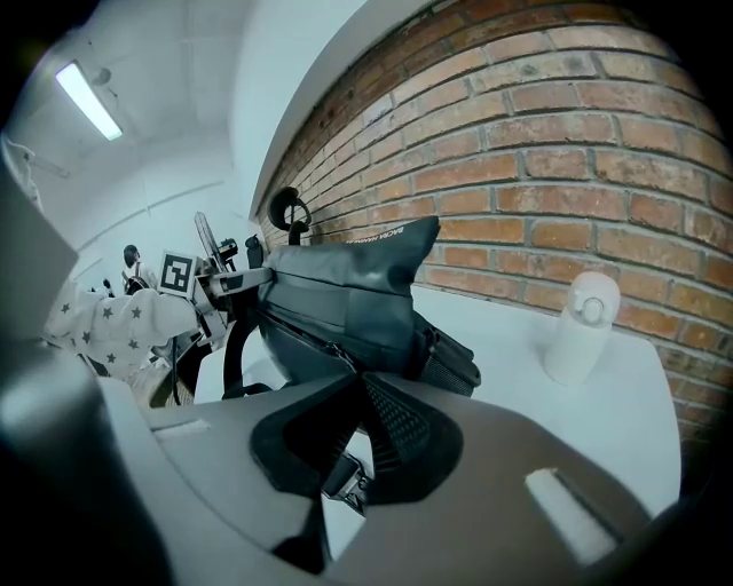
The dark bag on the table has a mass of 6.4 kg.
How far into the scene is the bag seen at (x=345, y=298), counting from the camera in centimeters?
about 14.7 cm
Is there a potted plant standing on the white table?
No, there is no potted plant on the table.
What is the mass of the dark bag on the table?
The dark bag has a mass of 6.4 kg.
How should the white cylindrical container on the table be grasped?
Gently around its sides, keeping it upright.
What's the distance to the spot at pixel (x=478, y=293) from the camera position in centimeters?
about 35.7 cm
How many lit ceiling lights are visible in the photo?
One.
